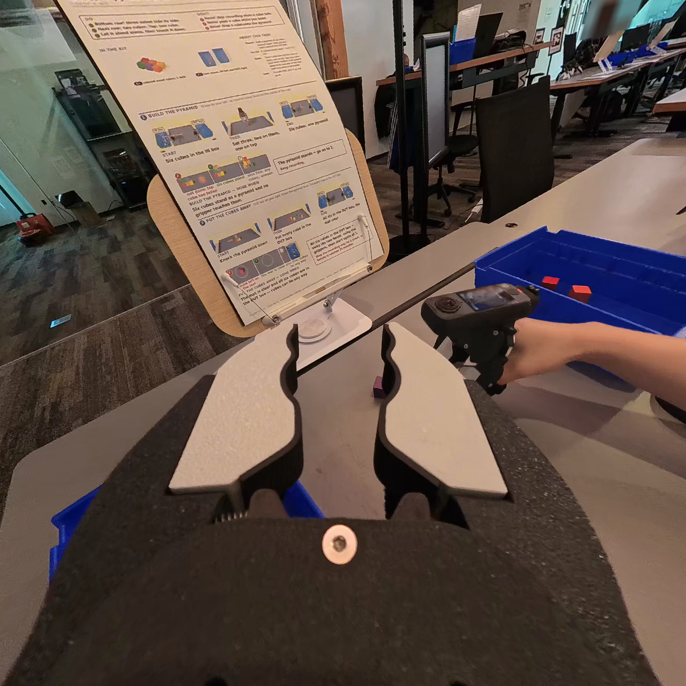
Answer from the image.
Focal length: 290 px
**Question:** Which has the larger depth value, the spot at pixel (361, 342) or the spot at pixel (133, 479)?
**Answer:** The spot at pixel (361, 342)

**Question:** What depth would a depth sensor at the camera report for the spot at pixel (661, 376)?
**Answer:** 0.29 m

**Question:** Is the spot at pixel (111, 390) set back farther from the camera than the spot at pixel (616, 85)?
**Answer:** No

